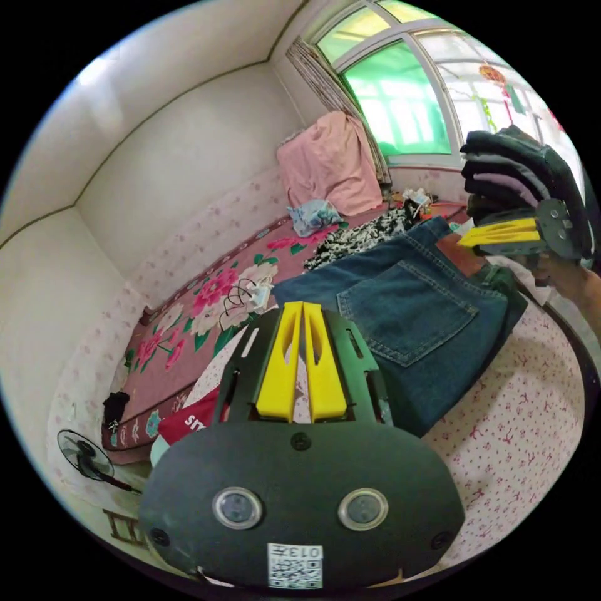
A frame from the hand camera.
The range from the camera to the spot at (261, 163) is 4.6 ft.
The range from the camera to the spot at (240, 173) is 4.6 ft.
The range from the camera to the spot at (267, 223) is 5.8 ft.
